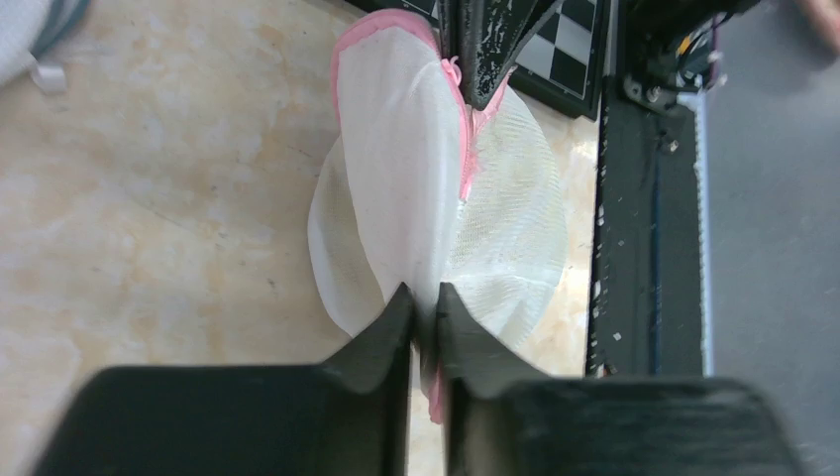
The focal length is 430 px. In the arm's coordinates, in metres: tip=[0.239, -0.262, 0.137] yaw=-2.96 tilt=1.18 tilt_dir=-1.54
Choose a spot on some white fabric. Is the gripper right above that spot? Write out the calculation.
White fabric: pixel (22, 32)
Where the gripper would land: (358, 323)
Offset right in the image: about -0.174 m
Offset up in the image: about 0.127 m
Image right, in the arm's axes = (cos(yaw), sin(yaw)) = (cos(-2.96), sin(-2.96)) = (-0.984, -0.181)
Image up, in the arm's axes = (-sin(yaw), cos(yaw)) = (0.181, -0.984)
Move = offset right * image right + offset up * image up = -0.174 * (-0.984, -0.181) + 0.127 * (0.181, -0.984) = (0.194, -0.093) m
New position = tip + move = (0.239, -0.262) + (0.194, -0.093) = (0.433, -0.355) m
Length of the move = sqrt(0.194^2 + (-0.093)^2) = 0.215 m
Lined up (within 0.02 m)? 0.215 >= 0.02, so no
